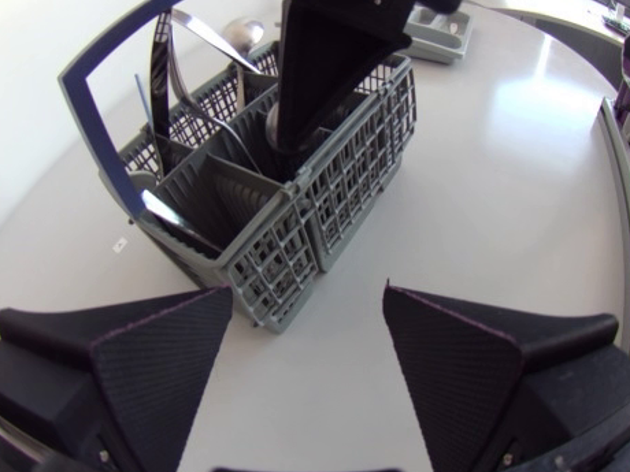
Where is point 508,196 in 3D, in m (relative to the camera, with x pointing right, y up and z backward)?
(0.193, 0.036, -0.265)

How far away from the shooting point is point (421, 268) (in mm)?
240

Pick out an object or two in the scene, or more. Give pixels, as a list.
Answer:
- basket [307,223]

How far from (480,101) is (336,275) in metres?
0.32

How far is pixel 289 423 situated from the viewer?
7.40 inches

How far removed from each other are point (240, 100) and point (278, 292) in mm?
175

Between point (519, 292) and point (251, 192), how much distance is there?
221 mm

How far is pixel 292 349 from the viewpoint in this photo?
0.22 metres

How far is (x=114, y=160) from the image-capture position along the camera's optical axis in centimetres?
12.5

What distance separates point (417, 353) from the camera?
0.09 meters

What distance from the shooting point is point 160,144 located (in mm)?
188

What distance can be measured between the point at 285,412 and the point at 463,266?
177 mm

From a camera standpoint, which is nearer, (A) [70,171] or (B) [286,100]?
(B) [286,100]

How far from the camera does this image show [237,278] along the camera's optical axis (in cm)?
14.2

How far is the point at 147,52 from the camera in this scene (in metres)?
0.55

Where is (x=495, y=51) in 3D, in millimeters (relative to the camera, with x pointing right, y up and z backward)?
(355, 349, -449)

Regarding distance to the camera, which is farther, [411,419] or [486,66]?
[486,66]

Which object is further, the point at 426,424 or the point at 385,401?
the point at 385,401
